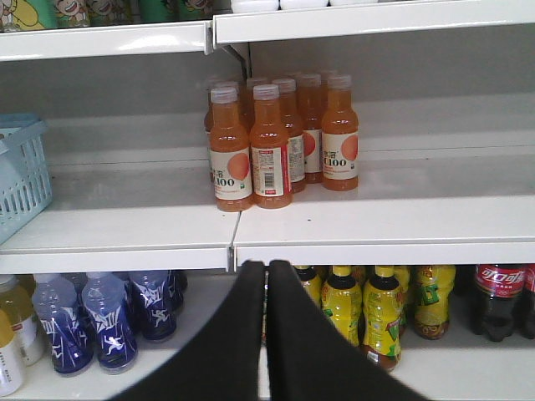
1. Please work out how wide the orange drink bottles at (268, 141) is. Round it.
That'd be about 6 centimeters.
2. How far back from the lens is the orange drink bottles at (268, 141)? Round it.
64 centimeters from the camera.
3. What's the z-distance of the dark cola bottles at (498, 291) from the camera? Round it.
About 72 centimeters.
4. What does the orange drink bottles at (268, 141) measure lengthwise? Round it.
around 20 centimeters
